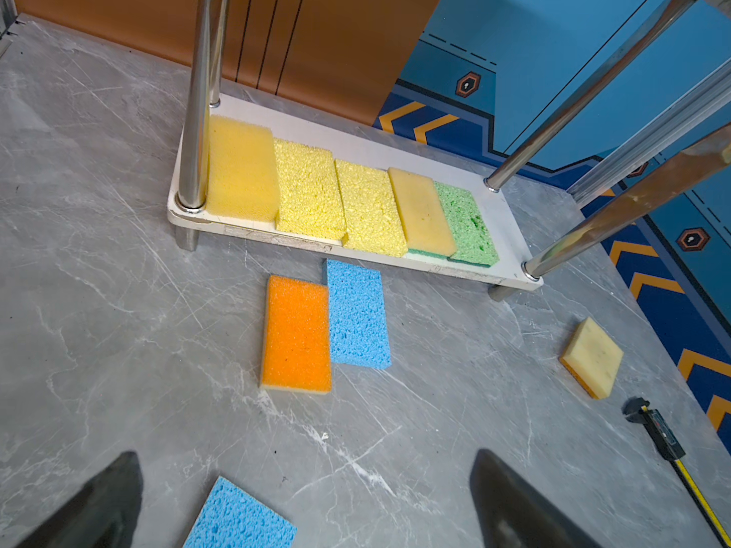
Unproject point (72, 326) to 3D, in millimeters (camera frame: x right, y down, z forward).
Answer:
(-260, 44, 258)

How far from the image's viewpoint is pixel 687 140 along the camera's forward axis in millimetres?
822

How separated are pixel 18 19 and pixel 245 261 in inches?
18.87

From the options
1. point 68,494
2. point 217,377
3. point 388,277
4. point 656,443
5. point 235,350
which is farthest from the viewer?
point 656,443

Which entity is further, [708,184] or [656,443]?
[708,184]

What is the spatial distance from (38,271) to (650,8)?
0.94 m

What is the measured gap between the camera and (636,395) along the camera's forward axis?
0.62 metres

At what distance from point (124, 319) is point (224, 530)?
0.626 ft

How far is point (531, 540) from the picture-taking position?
7.9 cm

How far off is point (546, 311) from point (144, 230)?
0.61m

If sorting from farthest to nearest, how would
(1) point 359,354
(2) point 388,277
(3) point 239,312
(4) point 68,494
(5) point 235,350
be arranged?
(2) point 388,277 → (1) point 359,354 → (3) point 239,312 → (5) point 235,350 → (4) point 68,494

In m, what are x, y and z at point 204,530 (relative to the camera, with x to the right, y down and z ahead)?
(-0.121, 0.180, 0.232)

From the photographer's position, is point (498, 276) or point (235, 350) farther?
point (498, 276)

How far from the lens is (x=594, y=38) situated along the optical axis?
665 millimetres

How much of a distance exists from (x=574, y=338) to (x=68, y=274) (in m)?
0.68

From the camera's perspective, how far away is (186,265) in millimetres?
340

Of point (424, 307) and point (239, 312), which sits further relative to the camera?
point (424, 307)

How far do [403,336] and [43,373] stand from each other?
14.53 inches

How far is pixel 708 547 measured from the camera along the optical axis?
20.13 inches

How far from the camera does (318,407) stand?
1.109 feet

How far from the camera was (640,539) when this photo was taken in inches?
18.17

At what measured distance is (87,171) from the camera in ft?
1.09

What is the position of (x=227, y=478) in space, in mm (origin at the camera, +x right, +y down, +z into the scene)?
(-118, 162, 267)
